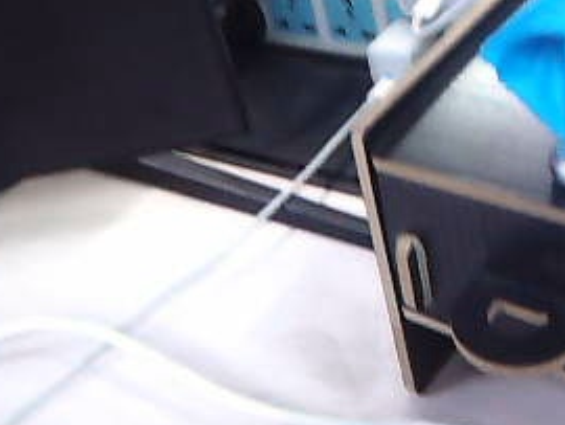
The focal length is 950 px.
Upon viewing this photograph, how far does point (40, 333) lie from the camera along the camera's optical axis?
43.3 cm

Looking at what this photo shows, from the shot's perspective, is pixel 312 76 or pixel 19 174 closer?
pixel 19 174

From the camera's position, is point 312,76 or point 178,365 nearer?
point 178,365

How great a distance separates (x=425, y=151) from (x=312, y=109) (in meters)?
0.240

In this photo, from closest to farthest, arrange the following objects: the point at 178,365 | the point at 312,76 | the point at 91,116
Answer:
the point at 178,365, the point at 91,116, the point at 312,76

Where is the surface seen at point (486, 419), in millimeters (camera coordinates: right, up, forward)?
(71, -73, 346)

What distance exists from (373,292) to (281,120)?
0.487ft

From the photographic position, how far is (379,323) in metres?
0.393

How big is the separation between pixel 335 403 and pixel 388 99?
12.5 centimetres

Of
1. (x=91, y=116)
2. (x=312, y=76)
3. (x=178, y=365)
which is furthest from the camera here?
(x=312, y=76)

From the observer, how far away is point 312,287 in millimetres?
418

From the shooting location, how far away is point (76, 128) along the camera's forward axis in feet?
1.430

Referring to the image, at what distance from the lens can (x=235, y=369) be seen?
38.9 cm

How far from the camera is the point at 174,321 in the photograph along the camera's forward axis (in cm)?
42.0

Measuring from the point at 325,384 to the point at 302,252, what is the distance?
0.263 ft

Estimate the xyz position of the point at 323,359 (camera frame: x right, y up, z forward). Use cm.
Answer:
(1.6, -5.8, 38.4)

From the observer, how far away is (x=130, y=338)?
41.6 cm

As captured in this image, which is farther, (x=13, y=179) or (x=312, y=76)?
(x=312, y=76)

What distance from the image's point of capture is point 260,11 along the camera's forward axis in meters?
0.574

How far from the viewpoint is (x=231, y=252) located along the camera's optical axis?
449mm

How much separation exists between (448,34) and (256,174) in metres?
0.184

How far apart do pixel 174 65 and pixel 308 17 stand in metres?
0.167

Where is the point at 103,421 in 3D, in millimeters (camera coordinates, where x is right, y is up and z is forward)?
(-72, -84, 382)
